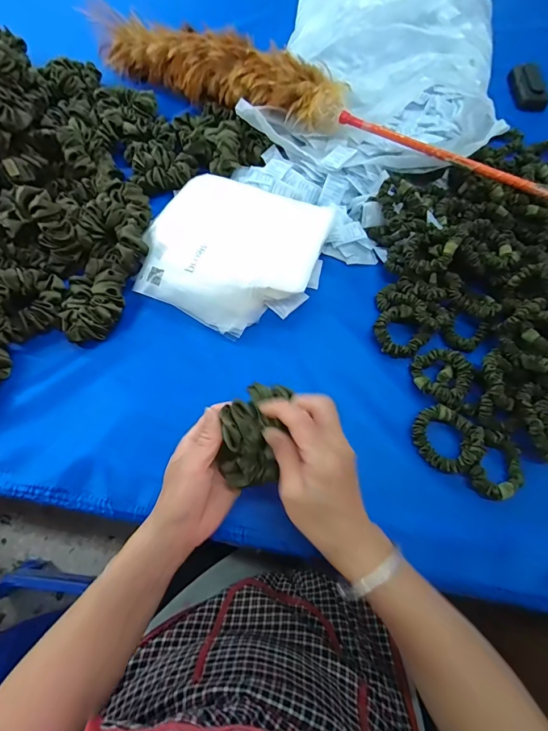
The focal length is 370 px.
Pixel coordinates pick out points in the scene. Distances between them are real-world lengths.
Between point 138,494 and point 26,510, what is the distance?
38.69 inches

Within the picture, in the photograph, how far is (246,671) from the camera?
0.354 meters

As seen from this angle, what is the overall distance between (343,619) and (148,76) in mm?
928

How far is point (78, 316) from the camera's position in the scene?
1.433ft

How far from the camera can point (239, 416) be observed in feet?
0.995

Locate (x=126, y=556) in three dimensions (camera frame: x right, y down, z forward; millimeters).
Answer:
(-118, 153, 297)

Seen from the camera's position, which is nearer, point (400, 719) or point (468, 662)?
point (468, 662)

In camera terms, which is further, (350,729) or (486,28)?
(486,28)

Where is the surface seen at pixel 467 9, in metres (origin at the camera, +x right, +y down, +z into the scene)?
(0.375, -0.687, 0.695)

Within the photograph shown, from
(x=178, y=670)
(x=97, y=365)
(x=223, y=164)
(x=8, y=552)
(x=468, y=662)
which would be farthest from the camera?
(x=8, y=552)

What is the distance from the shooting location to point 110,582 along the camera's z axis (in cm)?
29.6

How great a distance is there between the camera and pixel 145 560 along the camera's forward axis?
0.966ft

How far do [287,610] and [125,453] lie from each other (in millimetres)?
276

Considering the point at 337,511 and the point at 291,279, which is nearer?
the point at 337,511

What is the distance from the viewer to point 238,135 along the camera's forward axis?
1.772ft

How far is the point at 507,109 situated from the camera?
2.095 feet

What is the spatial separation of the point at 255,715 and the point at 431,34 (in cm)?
99.6

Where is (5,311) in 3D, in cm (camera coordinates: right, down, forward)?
(-31.6, -6.4, 43.5)

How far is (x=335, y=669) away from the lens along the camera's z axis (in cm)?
39.5

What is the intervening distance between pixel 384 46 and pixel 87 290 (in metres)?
0.692

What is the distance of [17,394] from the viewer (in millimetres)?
433

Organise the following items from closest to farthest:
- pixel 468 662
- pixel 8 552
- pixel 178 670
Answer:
pixel 468 662
pixel 178 670
pixel 8 552

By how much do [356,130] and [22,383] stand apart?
1.877 feet
